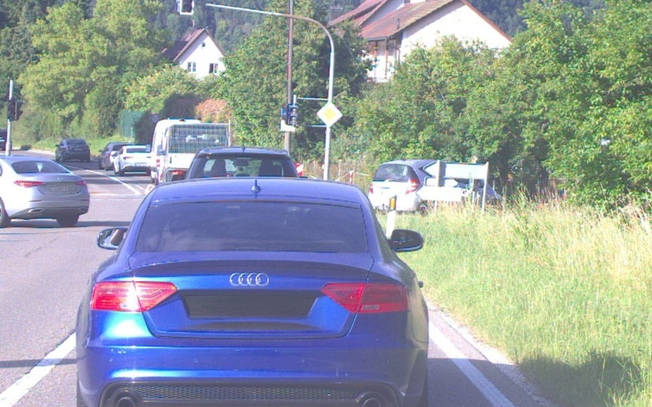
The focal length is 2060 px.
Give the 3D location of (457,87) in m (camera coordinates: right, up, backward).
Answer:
(4.38, 3.86, -68.95)

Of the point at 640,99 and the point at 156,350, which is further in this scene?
the point at 640,99

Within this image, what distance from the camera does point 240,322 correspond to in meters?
9.63

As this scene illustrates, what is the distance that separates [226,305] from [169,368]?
1.34ft

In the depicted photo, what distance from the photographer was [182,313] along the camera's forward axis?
32.0 feet

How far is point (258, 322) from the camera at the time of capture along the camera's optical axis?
9857 millimetres

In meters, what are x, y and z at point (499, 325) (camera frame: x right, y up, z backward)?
(1.49, -1.04, -17.66)

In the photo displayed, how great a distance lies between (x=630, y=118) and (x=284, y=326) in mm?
21100

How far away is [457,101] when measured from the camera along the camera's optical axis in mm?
62425

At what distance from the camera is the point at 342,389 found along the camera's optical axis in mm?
9630

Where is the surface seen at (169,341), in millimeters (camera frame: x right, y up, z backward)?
(-741, -648, -9731)

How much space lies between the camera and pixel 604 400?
12333 mm

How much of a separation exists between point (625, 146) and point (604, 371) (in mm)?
17739

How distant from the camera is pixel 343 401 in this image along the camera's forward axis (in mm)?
9653

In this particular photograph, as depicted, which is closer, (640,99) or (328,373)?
(328,373)

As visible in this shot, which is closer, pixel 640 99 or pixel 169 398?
pixel 169 398

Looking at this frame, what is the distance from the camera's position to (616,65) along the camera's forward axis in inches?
1223

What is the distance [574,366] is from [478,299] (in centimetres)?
575

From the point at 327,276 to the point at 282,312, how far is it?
0.29 m

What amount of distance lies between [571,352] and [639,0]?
17849mm

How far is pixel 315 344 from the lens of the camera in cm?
968
